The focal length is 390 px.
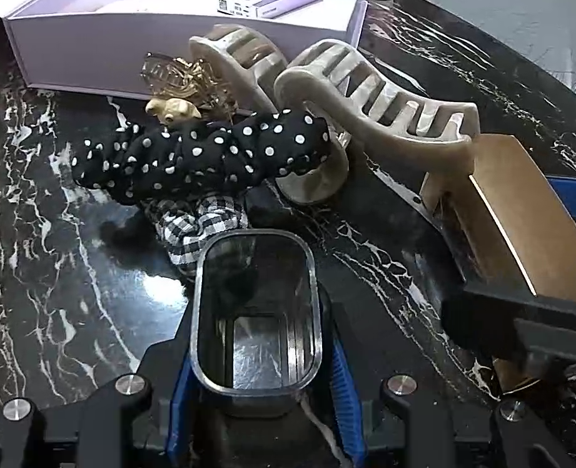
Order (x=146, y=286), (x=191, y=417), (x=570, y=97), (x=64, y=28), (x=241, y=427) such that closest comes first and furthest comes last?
(x=191, y=417) < (x=241, y=427) < (x=146, y=286) < (x=64, y=28) < (x=570, y=97)

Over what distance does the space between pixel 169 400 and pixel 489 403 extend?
114 millimetres

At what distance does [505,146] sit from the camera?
14.2 centimetres

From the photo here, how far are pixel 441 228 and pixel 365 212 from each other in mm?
36

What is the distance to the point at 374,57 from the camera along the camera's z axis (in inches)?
10.04

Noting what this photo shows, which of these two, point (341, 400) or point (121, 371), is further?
point (121, 371)

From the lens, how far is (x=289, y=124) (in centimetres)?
12.6

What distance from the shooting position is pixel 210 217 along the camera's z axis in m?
0.126

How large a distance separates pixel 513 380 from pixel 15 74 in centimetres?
36.9

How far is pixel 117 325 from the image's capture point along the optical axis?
13.0 cm

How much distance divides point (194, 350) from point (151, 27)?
6.50 inches

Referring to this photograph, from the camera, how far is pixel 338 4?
309mm

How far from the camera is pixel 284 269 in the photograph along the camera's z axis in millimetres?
114

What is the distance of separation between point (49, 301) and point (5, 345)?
2.7 centimetres

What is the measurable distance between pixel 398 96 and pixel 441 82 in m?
0.135

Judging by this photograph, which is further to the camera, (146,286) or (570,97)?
(570,97)

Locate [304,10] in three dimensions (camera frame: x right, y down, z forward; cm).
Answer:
(1.7, -19.3, 29.3)

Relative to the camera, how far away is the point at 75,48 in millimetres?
187

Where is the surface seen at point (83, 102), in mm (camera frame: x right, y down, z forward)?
(-129, -82, 208)

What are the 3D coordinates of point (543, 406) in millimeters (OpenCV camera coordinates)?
(103, 70, 117)

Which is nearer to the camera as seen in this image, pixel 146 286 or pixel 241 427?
pixel 241 427

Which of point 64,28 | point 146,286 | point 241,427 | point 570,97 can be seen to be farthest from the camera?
point 570,97

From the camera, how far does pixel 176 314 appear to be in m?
0.135
